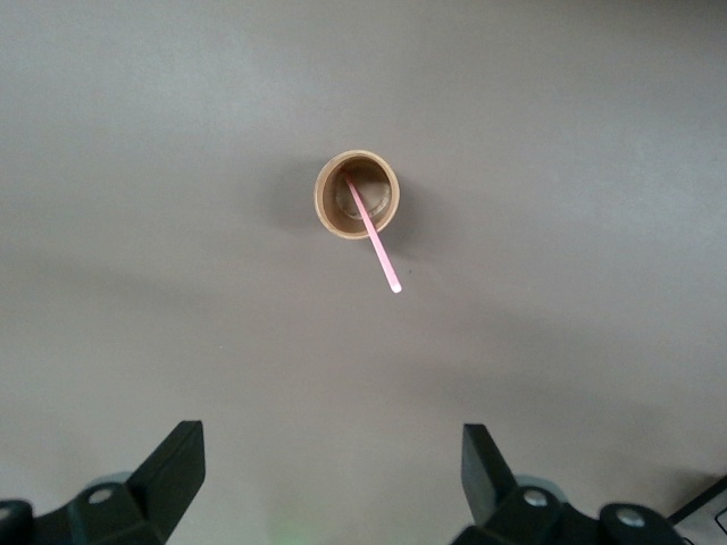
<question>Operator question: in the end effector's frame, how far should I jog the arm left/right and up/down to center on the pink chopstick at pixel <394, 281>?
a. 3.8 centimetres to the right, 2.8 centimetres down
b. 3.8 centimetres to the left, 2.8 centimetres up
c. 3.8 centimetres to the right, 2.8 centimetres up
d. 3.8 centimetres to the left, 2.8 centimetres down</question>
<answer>c. 3.8 centimetres to the right, 2.8 centimetres up</answer>
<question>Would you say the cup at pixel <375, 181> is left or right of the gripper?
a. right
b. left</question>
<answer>a. right</answer>
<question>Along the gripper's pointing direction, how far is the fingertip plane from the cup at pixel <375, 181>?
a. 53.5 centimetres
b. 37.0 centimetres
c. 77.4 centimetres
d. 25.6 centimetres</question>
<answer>b. 37.0 centimetres</answer>
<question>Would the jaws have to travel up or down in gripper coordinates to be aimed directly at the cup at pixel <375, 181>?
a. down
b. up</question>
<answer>b. up</answer>
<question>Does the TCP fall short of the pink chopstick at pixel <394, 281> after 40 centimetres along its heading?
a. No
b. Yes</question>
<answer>a. No</answer>
